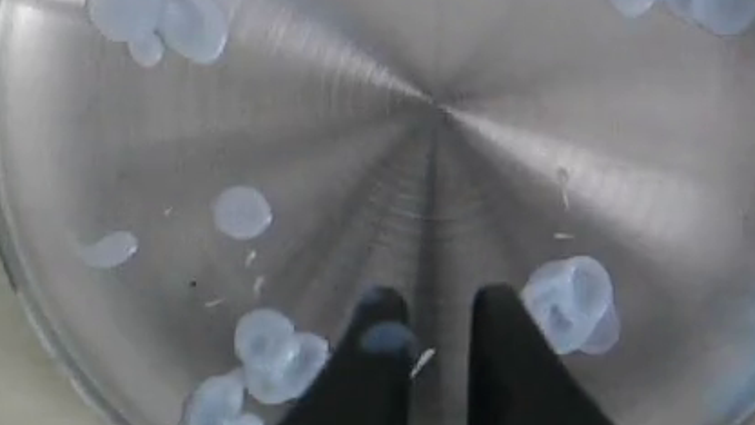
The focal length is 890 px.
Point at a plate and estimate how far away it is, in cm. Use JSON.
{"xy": [436, 42], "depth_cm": 21.0}
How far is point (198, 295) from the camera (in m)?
0.208
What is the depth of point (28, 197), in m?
0.199
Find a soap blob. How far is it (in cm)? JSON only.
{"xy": [570, 304], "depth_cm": 21.1}
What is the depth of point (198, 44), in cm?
20.8
